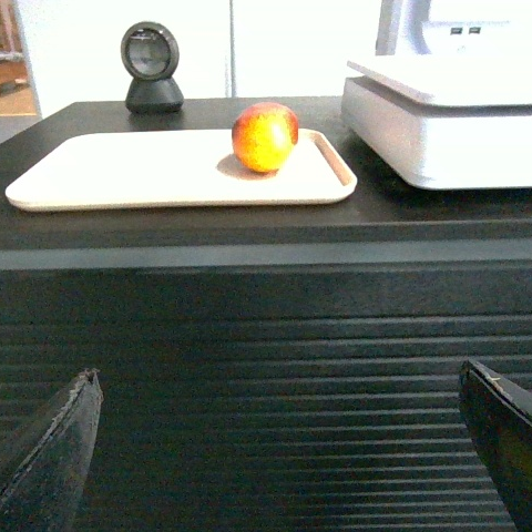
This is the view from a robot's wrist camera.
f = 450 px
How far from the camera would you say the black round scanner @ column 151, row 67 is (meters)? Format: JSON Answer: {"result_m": 0.715}
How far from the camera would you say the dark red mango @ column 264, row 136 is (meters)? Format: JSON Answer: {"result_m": 0.402}
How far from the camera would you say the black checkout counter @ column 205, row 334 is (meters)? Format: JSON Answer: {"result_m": 0.377}
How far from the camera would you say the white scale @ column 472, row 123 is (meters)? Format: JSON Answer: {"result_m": 0.322}
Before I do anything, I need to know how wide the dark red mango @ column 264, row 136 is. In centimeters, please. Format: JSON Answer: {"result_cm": 6.0}
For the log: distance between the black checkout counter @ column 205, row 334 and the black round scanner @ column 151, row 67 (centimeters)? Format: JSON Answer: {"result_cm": 52.5}
